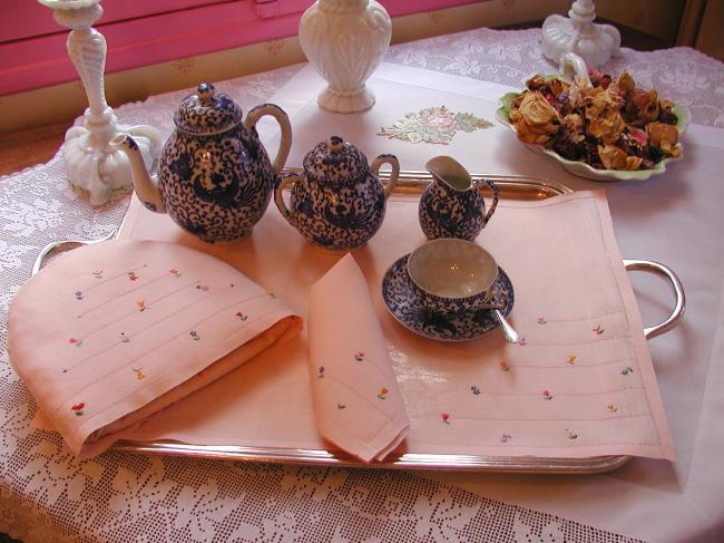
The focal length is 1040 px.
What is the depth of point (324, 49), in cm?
145.6
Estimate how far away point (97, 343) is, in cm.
100.6
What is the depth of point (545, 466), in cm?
95.7
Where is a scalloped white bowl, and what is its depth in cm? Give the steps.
Location: (587, 168)
Endpoints: (498, 119), (678, 160)
Span in the image = sqrt((678 - 498)^2 + (160 - 119)^2) = 185 px
Actual span ≈ 23.8 cm
Distance from the camera = focal length * actual span / span in the image = 1040 * 23.8 / 185 = 133.8 cm
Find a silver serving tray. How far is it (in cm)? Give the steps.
Location: (411, 458)
Endpoints: (113, 449), (683, 311)
Span in the image = sqrt((683 - 113)^2 + (449 - 311)^2) = 586 px
Actual span ≈ 54.6 cm
Distance from the camera = focal length * actual span / span in the image = 1040 * 54.6 / 586 = 96.9 cm
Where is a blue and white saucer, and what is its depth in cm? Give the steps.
Location: (434, 320)
Endpoints: (382, 298), (507, 316)
Span in the image = sqrt((507 - 382)^2 + (316 - 298)^2) = 126 px
Actual span ≈ 13.3 cm
Distance from the camera = focal length * actual span / span in the image = 1040 * 13.3 / 126 = 109.8 cm
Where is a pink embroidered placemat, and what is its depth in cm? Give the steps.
Location: (456, 382)
Endpoints: (135, 432), (647, 351)
Span in the image = sqrt((647 - 135)^2 + (432 - 351)^2) = 518 px
Actual span ≈ 52.4 cm
Distance from the camera = focal length * actual span / span in the image = 1040 * 52.4 / 518 = 105.2 cm
